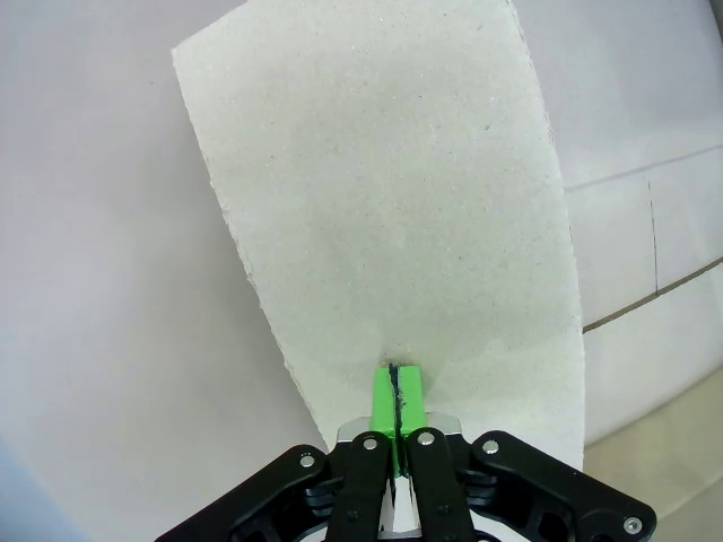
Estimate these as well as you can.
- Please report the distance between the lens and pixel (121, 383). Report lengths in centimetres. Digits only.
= 25.6
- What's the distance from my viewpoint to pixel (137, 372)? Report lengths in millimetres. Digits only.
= 253
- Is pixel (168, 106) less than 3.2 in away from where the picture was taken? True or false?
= False.
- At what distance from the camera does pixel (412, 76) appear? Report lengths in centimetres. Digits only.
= 11.4
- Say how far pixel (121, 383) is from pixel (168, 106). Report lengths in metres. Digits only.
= 0.194
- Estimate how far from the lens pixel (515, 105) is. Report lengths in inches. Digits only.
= 4.3
